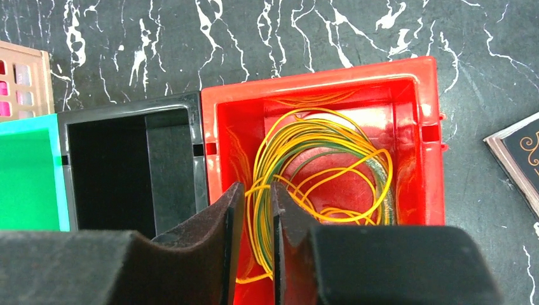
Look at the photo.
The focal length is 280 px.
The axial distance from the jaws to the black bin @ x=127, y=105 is 5.7 centimeters.
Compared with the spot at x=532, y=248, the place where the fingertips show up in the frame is higher.
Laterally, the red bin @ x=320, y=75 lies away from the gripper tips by 3.3 centimeters right.
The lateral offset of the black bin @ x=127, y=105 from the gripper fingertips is 8.4 centimeters left.
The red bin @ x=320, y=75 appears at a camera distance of 13.6 centimeters.
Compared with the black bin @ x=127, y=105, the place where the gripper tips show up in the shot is lower.
